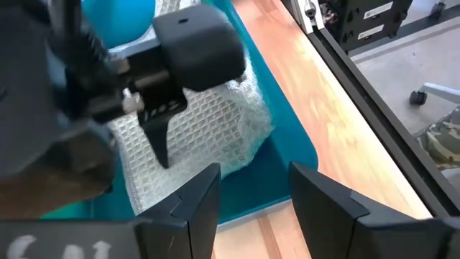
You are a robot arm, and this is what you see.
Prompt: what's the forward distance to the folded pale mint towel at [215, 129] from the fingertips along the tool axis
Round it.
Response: 8 cm.

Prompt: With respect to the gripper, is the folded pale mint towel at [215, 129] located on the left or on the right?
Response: Left.

